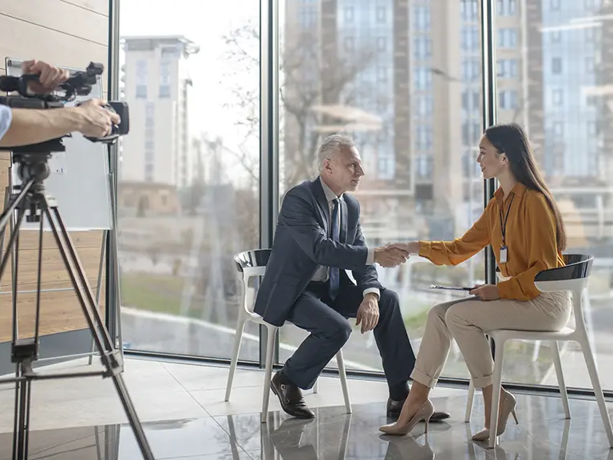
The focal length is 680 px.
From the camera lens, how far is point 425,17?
3900 mm

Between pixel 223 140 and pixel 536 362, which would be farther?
pixel 223 140

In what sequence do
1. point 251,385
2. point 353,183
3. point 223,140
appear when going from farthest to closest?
point 223,140 > point 251,385 > point 353,183

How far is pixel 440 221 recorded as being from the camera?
3.87m

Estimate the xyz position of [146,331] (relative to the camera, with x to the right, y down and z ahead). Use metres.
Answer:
(-1.11, 0.70, 4.65)

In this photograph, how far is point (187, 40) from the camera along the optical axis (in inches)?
178

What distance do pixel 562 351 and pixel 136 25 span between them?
3.43 metres

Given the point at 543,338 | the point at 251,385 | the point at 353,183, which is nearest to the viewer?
the point at 543,338

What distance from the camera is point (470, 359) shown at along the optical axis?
2657 mm

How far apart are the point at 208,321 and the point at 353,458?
7.13ft

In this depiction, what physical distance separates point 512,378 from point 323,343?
1342 millimetres

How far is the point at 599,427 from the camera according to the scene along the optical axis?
2886 millimetres

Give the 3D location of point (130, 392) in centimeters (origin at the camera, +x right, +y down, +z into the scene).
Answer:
(-93, 86, 356)

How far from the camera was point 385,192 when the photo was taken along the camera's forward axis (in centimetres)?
400

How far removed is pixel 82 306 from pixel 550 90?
280 cm

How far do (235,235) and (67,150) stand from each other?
1162 millimetres

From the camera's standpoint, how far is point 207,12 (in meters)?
4.44

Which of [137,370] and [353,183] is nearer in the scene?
[353,183]

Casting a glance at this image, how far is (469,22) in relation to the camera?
3.82m

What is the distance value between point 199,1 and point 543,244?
2912 millimetres

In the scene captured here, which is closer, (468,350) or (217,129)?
(468,350)

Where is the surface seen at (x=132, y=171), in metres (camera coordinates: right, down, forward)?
(-1.21, -0.41, 4.66)

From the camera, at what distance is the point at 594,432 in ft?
9.23
